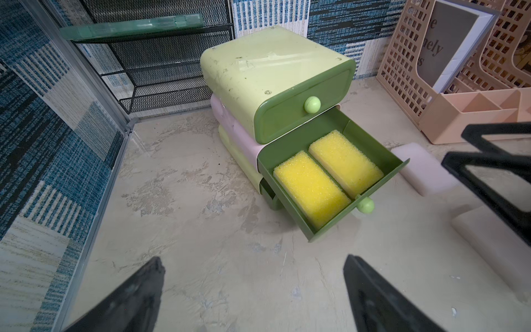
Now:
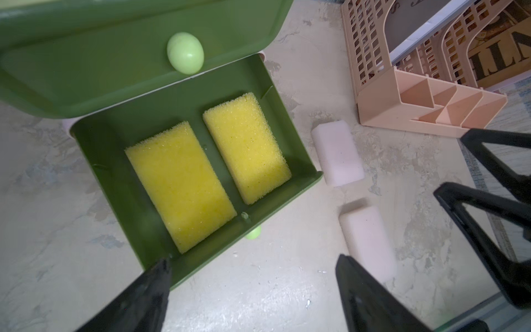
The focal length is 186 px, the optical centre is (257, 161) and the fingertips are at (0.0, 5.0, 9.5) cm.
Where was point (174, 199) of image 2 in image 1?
[307, 193]
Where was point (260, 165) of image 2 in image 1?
[356, 169]
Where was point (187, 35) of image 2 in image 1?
[313, 96]
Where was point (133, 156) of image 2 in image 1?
[279, 171]
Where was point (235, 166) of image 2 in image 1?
[340, 171]
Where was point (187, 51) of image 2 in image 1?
[314, 102]
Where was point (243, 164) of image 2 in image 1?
[345, 169]
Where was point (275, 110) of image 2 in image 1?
[355, 135]
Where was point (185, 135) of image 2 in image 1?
[304, 157]
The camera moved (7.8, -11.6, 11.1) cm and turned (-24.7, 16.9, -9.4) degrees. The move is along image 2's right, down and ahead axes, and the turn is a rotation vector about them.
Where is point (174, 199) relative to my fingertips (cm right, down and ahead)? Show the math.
In image 1: (307, 193)
Lens distortion: small
With the camera's turn undone = (307, 193) rotated by (24.7, -16.9, 9.4) degrees = (252, 115)
Parallax in y = 115 - 199 = -84 px
Pixels from centre = 115 - 161 = -46 px
Depth = (focal length * move down - pixels from centre * move ahead) / parallax = (186 * (-11.6) - (-46) * 11.1) / (-84) = (-2157.6 - (-510.6)) / (-84) = -1647 / (-84) = 19.6 cm
Right of the camera: about -8.6 cm
Down from the camera: about 3.7 cm
From the fingertips = (right, down, depth) - fingertips = (-8.6, 3.7, 19.6) - (0.0, 5.0, 9.5) = (-8.6, -1.3, 10.1) cm
Would the fingertips close on that exact spot? no
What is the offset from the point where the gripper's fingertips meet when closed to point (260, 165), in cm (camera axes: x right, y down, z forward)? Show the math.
In image 1: (356, 169)
Lens distortion: small
With the camera's turn undone = (356, 169) rotated by (24.7, -16.9, 9.4) degrees = (301, 100)
Parallax in y = 100 - 165 = -65 px
Pixels from centre = 100 - 161 = -61 px
Depth = (focal length * move down - pixels from centre * move ahead) / parallax = (186 * (-11.6) - (-61) * 11.1) / (-65) = (-2157.6 - (-677.1)) / (-65) = -1480.5 / (-65) = 22.8 cm
Right of the camera = (x - centre x) * depth / focal length = (260 - 257) * 22.8 / 186 = 0.4 cm
Down from the camera = (y - centre y) * depth / focal length = (165 - 161) * 22.8 / 186 = 0.5 cm
From the fingertips = (right, down, depth) - fingertips = (0.4, 0.5, 22.8) - (0.0, 5.0, 9.5) = (0.4, -4.5, 13.3) cm
Would the fingertips close on that exact spot? no
